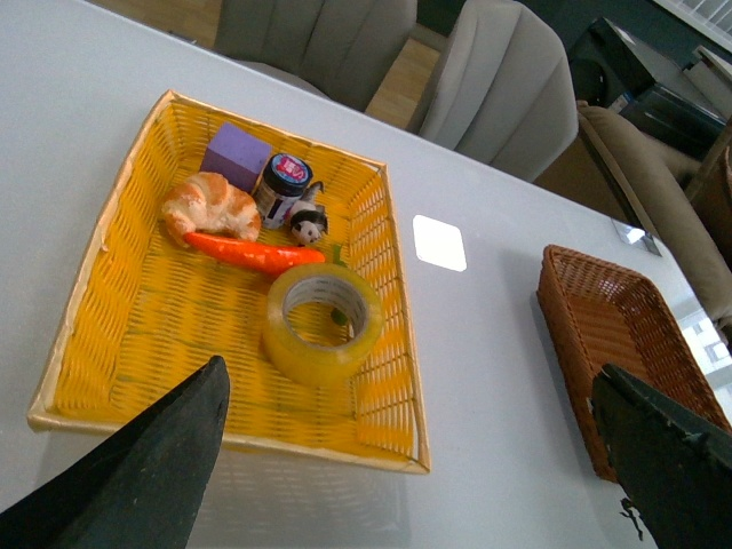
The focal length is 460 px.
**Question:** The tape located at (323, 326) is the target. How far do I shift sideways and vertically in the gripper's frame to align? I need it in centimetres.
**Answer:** Go 5.2 centimetres to the left and 20.9 centimetres down.

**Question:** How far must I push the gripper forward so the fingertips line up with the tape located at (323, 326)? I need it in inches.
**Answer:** Something like 12.1 inches.

